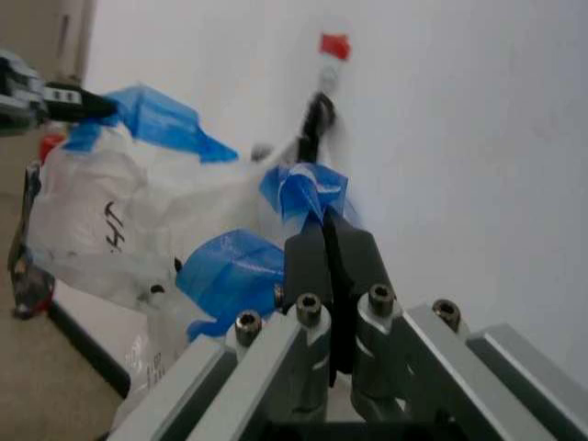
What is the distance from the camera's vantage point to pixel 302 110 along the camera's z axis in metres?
0.53

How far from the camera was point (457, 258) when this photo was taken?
406mm

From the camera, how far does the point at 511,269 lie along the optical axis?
14.84 inches

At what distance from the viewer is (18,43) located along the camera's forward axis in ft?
5.71

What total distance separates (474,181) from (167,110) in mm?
404

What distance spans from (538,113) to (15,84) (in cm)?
56.9

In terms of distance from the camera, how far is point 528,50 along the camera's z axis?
0.38 meters

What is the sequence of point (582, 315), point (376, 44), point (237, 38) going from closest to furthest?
point (582, 315), point (376, 44), point (237, 38)

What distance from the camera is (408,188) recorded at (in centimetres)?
44.0

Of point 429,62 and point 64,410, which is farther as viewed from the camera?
point 64,410

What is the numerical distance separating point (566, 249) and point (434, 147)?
0.18 m

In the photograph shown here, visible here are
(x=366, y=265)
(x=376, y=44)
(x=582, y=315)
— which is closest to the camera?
(x=366, y=265)

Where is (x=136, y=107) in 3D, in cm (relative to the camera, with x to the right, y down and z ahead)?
(-17.4, -10.0, 33.5)

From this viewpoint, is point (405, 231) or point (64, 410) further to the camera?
point (64, 410)

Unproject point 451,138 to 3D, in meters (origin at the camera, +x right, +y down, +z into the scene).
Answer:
(0.228, -0.091, 0.416)

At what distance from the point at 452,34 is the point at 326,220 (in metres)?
0.41

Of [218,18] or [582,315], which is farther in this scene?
[218,18]

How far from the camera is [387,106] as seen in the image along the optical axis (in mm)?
459

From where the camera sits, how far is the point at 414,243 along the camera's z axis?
0.43 metres

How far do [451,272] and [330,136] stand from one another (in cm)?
24.2

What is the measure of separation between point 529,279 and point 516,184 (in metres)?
0.09

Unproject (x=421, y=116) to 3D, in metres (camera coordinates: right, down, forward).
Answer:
(0.194, -0.120, 0.436)

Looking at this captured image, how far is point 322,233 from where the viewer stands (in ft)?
0.41
